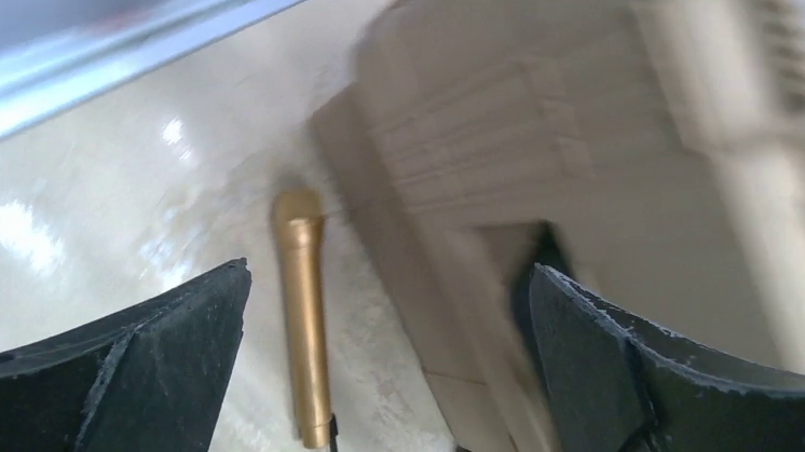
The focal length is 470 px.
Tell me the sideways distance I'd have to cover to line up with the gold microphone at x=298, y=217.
0.098 meters to the left
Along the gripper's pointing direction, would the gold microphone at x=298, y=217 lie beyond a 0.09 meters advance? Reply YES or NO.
YES
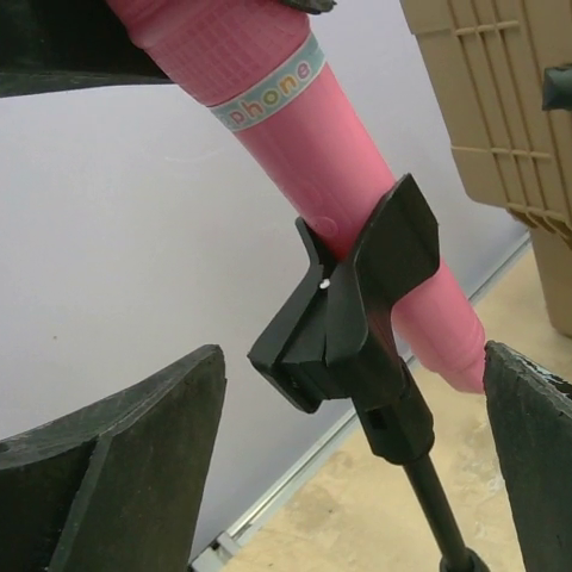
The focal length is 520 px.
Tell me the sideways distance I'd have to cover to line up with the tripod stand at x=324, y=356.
0.006 meters to the left
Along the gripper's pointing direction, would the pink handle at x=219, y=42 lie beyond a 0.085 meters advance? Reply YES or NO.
NO
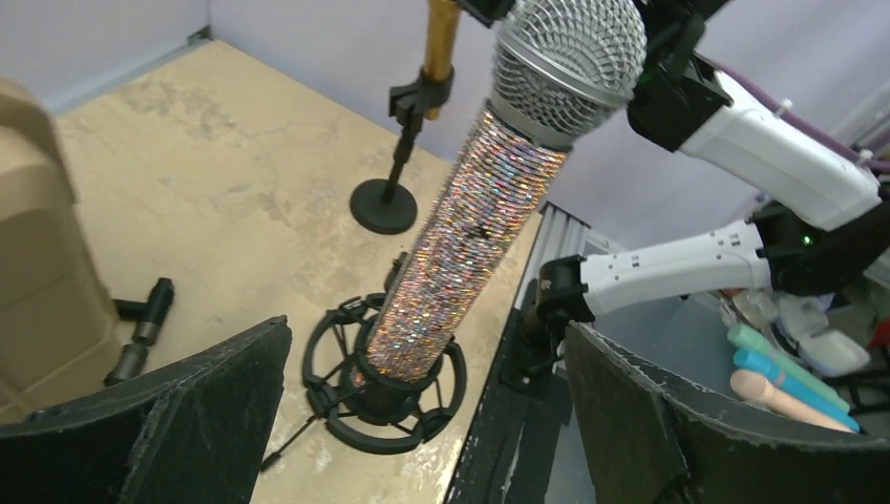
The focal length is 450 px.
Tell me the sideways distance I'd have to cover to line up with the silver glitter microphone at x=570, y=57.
0.045 meters to the right
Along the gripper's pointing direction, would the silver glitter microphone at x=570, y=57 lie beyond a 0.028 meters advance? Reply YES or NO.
YES
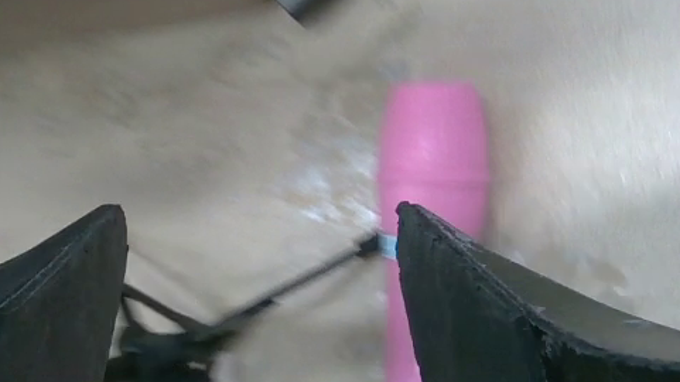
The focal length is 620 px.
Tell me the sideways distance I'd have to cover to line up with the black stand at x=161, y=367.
0.042 meters to the left
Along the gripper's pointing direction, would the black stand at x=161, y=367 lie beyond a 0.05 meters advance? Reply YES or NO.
NO
